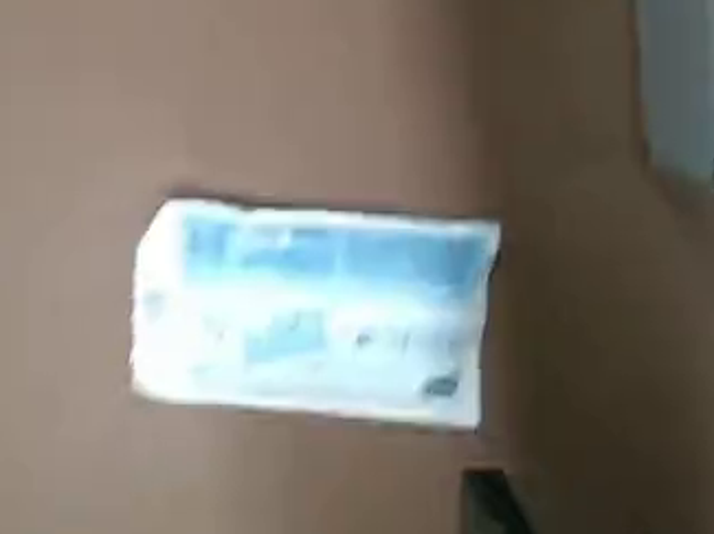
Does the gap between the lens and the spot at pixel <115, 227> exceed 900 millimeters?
Nope
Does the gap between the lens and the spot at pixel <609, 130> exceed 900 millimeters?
Nope
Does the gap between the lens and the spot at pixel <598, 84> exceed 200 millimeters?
Yep
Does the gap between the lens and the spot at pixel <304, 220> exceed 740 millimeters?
Nope
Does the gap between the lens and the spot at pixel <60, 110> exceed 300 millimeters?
Yep
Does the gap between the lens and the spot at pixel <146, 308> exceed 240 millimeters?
Yep
